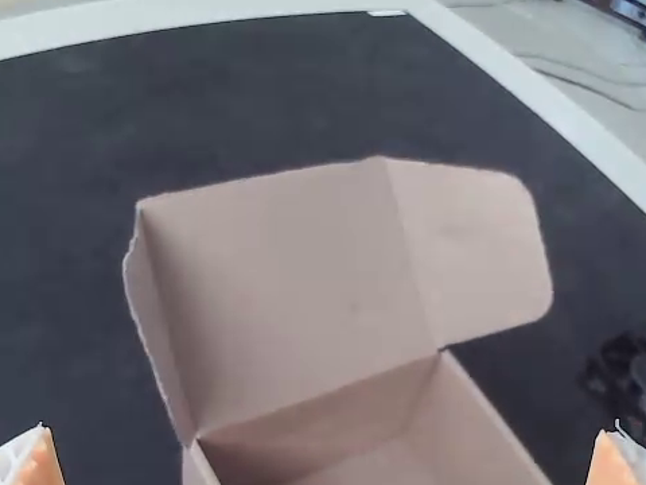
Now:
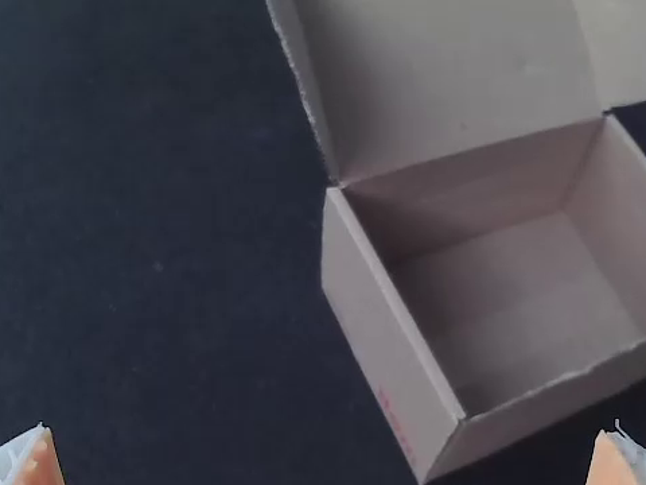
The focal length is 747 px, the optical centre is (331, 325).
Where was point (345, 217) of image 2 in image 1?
[202, 469]
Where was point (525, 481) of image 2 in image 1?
out of view
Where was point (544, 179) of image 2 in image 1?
[383, 414]
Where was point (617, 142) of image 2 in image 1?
[450, 374]
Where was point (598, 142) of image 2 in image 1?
[434, 375]
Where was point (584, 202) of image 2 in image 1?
[423, 430]
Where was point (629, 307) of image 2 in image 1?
out of view
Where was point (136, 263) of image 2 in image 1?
out of view
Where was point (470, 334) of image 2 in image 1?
out of view
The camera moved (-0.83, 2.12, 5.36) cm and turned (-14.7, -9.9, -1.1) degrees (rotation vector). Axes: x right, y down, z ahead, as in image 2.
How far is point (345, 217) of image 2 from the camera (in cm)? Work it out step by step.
In image 1: (202, 469)
Lens distortion: small
Corrected for the turn = (202, 469) rotated by (14.7, 9.9, 1.1) degrees = (333, 273)
Parallax in y = 273 − 217 = 56 px
Pixels from centre = 273 − 325 = -52 px
Depth = (focal length × move down − pixels from centre × move ahead) ÷ parallax = (747 × 2.12 − (-52) × 5.36) ÷ 56 = (1583.64 − (-278.72)) ÷ 56 = 1862.36 ÷ 56 = 33.3 cm
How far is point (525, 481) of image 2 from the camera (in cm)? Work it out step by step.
In image 1: out of view, so can't triangulate
Depth ≈ 36.8 cm
